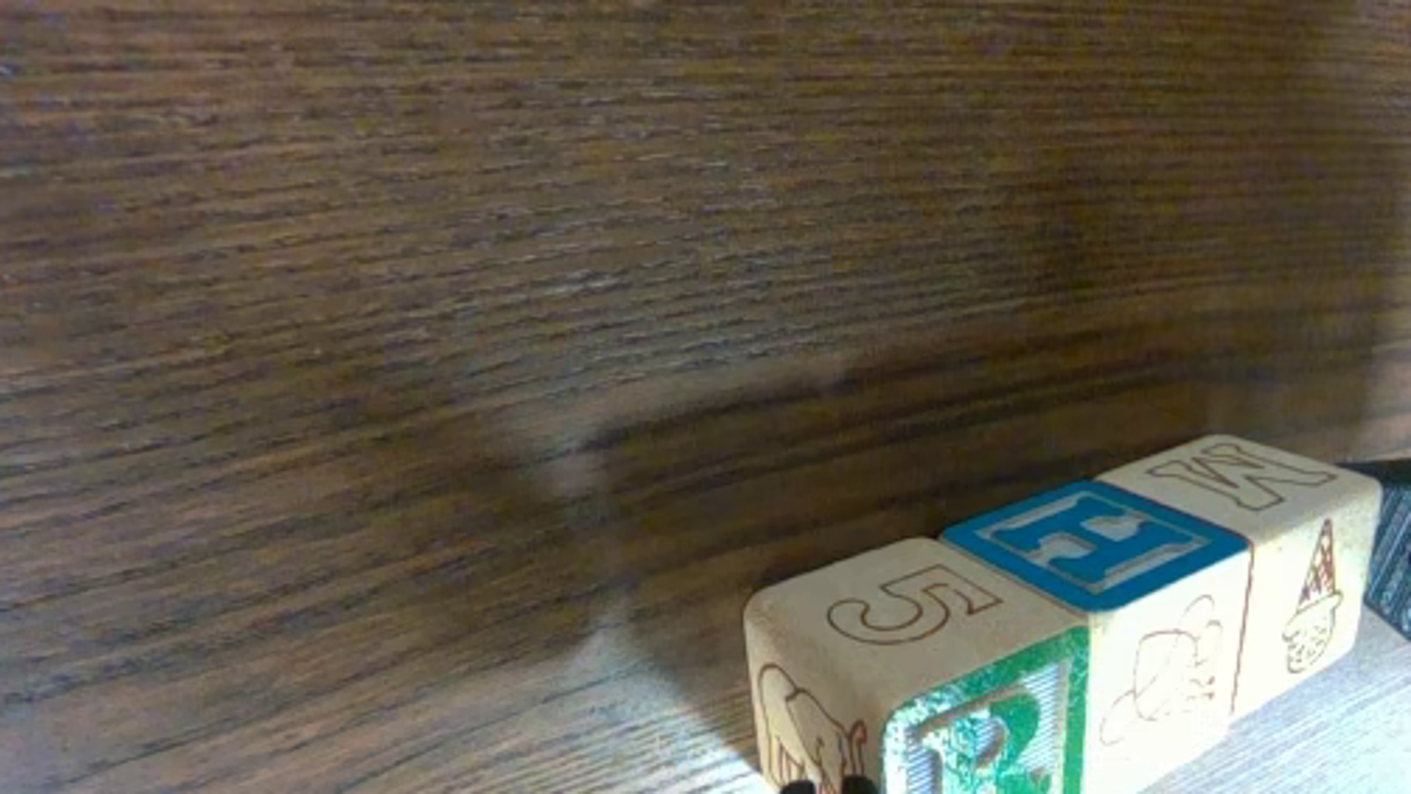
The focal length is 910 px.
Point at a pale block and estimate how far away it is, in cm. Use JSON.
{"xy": [1303, 506], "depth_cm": 12.8}
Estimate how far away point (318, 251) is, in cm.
8.0
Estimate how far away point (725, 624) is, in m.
0.12
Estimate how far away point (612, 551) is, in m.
0.10
